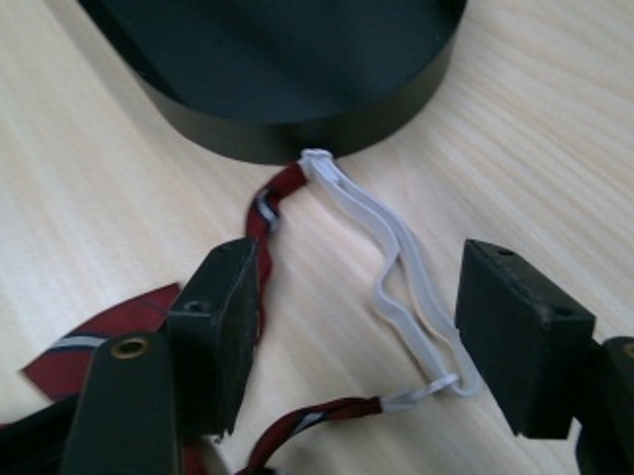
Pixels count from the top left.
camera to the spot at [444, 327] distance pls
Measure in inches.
around 6.0 inches
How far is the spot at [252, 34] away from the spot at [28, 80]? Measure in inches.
around 4.4 inches
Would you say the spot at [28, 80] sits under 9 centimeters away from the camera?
nope
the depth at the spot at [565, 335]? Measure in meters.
around 0.069 meters
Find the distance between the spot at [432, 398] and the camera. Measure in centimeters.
around 14.4 centimeters
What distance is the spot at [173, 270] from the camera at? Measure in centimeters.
around 16.7 centimeters
